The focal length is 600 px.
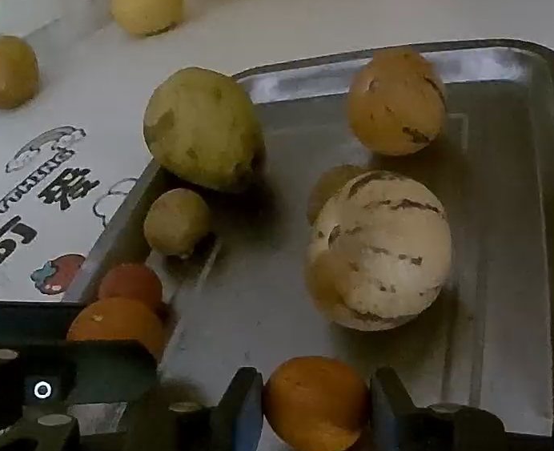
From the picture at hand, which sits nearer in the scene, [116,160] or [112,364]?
[112,364]

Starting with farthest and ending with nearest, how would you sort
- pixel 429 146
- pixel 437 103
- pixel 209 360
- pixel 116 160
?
pixel 116 160, pixel 429 146, pixel 437 103, pixel 209 360

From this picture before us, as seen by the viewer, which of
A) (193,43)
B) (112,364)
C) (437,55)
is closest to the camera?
(112,364)

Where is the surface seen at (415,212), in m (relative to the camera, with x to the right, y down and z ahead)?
(0.040, -0.004, 0.172)

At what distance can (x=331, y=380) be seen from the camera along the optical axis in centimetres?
14.0

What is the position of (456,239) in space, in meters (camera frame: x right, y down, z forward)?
(0.066, 0.005, 0.215)

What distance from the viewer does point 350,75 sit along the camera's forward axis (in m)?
0.320

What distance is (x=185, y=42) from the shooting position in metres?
0.443

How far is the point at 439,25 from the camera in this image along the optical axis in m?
0.367

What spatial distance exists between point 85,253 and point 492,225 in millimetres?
183

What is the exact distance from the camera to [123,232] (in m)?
0.260

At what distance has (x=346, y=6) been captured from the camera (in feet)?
1.380

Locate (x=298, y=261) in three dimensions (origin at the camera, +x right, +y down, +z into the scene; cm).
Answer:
(0.8, 1.4, 23.2)

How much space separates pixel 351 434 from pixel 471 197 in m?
0.125

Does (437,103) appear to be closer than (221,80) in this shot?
Yes

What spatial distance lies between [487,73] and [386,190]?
152 mm

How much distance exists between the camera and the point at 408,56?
0.247 meters

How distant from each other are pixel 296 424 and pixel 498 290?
0.300 feet

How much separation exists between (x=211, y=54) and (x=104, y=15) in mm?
182

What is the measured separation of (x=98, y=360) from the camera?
15.5 centimetres

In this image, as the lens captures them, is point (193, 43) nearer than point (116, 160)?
No

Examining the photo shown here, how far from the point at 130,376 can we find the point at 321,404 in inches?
2.26

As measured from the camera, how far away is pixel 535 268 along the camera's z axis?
0.191 metres
